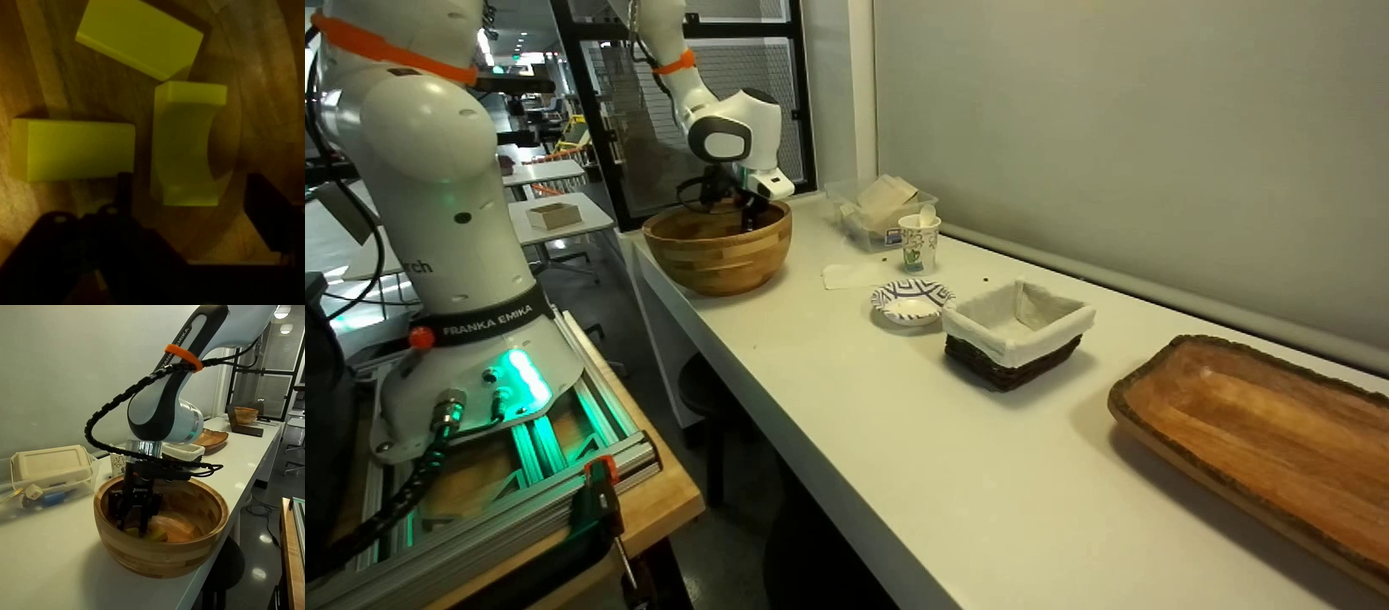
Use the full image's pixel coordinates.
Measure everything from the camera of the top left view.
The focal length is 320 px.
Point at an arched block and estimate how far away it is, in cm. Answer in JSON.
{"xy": [179, 140], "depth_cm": 17.3}
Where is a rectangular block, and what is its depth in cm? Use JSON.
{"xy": [79, 150], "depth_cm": 15.8}
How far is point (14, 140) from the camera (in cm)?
15.6
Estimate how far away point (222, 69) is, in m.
0.181
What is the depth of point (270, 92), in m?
0.179
